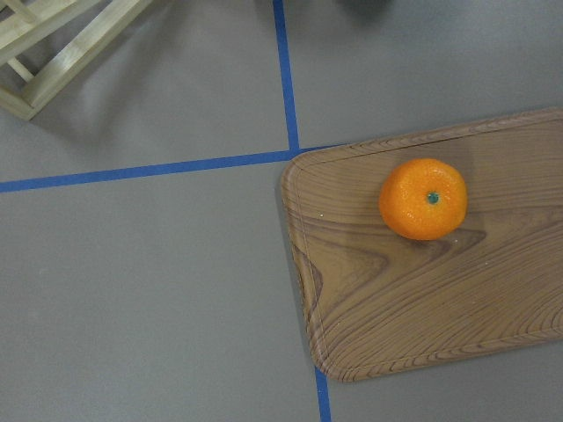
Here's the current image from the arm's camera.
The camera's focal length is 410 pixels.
To pick up the orange, how wide is it across? [cm] Just the number. -> 7.0
distance the wooden board at pixel x=393, y=303 and the orange at pixel x=423, y=197
[cm] Just the number. -> 10.7
